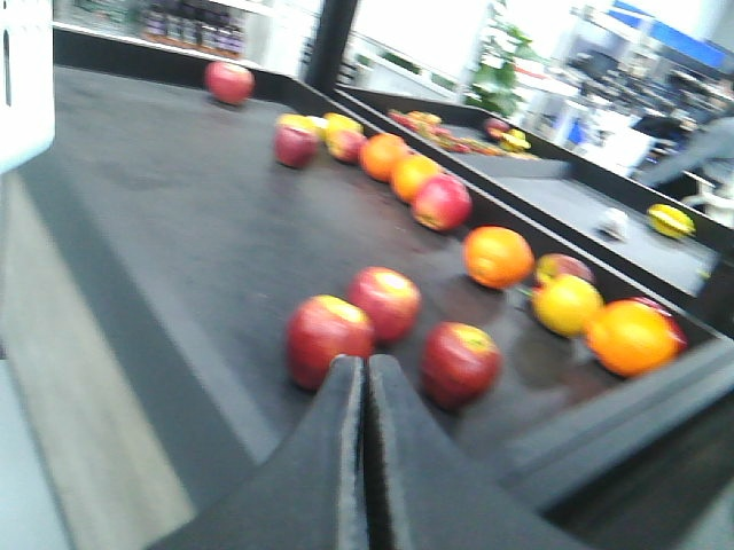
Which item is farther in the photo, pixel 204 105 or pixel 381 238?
pixel 204 105

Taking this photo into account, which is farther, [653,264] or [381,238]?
[653,264]

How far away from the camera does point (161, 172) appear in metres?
0.847

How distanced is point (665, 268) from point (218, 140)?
0.974 meters

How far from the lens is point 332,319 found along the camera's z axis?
0.493 metres

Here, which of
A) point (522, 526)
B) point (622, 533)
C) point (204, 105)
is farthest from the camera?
point (204, 105)

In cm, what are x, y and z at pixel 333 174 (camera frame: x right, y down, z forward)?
(-6.3, -16.1, 111.3)

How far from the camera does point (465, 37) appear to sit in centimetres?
195.5

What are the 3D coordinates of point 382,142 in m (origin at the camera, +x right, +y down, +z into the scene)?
(0.035, -0.228, 1.133)

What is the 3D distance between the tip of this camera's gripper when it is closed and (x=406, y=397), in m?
0.025

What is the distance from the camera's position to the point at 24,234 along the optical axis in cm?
70.2

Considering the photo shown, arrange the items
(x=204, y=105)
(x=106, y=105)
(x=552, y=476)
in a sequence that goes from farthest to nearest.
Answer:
1. (x=204, y=105)
2. (x=106, y=105)
3. (x=552, y=476)

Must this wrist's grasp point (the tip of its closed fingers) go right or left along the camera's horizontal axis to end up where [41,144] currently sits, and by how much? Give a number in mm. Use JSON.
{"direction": "left", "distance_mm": 152}

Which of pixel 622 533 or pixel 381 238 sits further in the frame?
pixel 381 238

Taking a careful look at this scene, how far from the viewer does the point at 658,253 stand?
4.395ft

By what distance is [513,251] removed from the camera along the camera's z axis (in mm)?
822

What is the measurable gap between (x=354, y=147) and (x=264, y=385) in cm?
76.1

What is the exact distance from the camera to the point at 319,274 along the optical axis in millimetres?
727

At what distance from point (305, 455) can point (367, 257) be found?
74.2 centimetres

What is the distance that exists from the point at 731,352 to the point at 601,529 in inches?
16.42

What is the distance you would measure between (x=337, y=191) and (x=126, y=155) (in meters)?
0.352

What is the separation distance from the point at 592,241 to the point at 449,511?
104.1 centimetres

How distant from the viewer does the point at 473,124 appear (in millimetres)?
2053

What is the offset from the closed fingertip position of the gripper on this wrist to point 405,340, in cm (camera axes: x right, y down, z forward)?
(4.6, 6.6, 52.6)

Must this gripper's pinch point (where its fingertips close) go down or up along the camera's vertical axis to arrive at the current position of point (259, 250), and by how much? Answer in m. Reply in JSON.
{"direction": "up", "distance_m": 0.038}

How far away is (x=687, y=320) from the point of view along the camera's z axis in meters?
0.820

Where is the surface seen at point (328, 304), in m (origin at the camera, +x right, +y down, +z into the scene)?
(-0.033, 0.043, 0.510)
